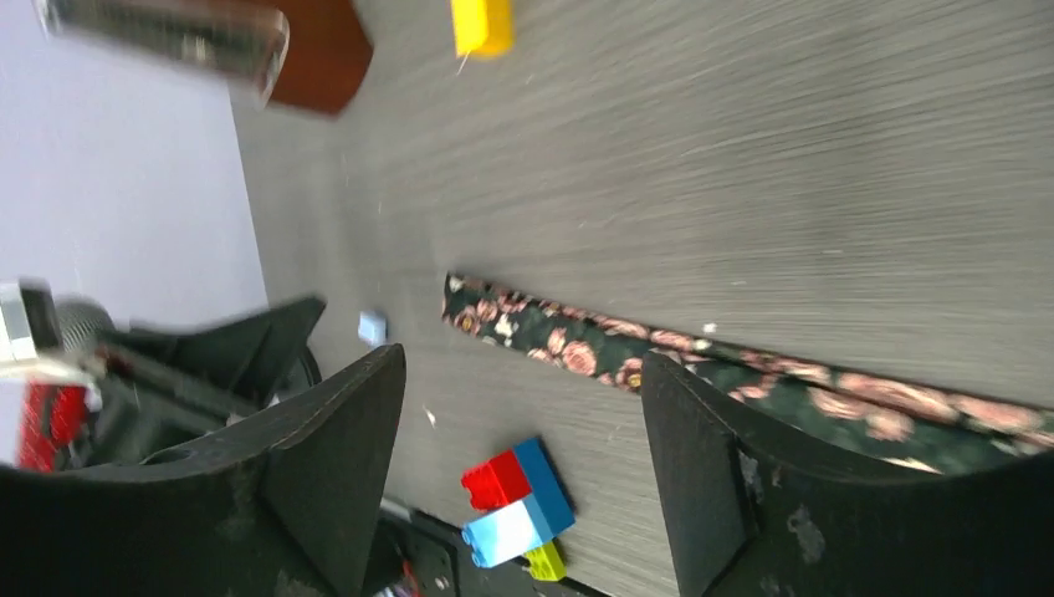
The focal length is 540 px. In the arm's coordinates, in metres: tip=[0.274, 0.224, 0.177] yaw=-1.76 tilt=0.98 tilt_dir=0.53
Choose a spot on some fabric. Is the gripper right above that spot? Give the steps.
Fabric: at (935, 429)
Where the gripper would land: (753, 288)
Offset right in the image ≈ 0.079 m
Offset up in the image ≈ -0.046 m
Image right, in the arm's axes = (cos(yaw), sin(yaw)) = (cos(-1.76), sin(-1.76)) = (-0.188, -0.982)
Image up, in the arm's axes = (-sin(yaw), cos(yaw)) = (0.982, -0.188)
Move = offset right × image right + offset up × image up = 0.079 × (-0.188, -0.982) + (-0.046) × (0.982, -0.188) = (-0.060, -0.069) m
Goal = tip + move = (0.274, 0.224) + (-0.060, -0.069) = (0.214, 0.155) m
Distance to move = √((-0.060)² + (-0.069)²) = 0.091 m
Lined up (within 0.02 m)? 0.091 ≥ 0.02, so no
